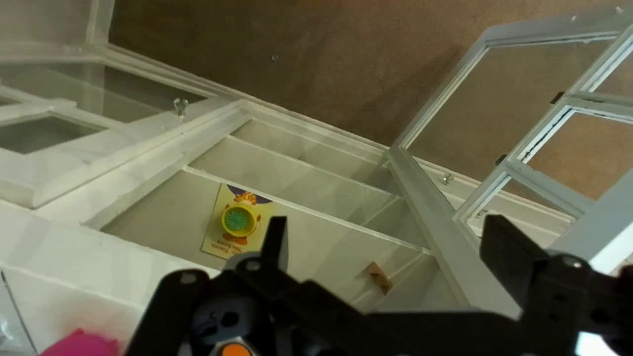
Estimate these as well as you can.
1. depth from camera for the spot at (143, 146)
About 0.526 m.
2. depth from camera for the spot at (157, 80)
About 0.951 m.
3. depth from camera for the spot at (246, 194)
About 0.591 m.
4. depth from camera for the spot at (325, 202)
About 0.861 m.
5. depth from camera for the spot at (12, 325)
About 0.264 m.
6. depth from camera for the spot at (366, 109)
About 1.251 m.
